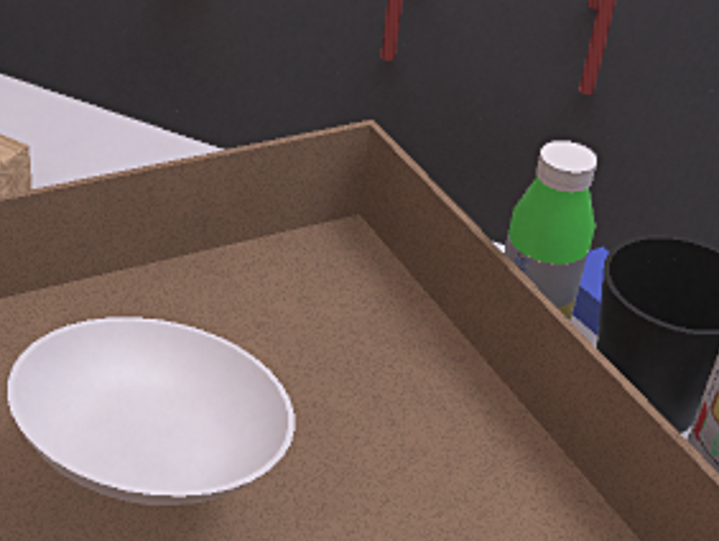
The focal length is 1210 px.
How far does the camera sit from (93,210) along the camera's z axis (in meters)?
0.72

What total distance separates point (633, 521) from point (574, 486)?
1.44 inches

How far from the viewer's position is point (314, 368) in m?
0.70

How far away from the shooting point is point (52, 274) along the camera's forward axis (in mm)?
732

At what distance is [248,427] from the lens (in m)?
0.59

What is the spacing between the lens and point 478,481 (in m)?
0.65

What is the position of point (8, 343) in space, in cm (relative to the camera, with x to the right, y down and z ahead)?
(-20.5, 4.3, 69.4)

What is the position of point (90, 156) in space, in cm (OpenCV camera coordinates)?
(-19.5, -8.2, 85.9)

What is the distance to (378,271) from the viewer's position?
78.2cm

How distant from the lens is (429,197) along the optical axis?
739 mm

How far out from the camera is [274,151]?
760 millimetres
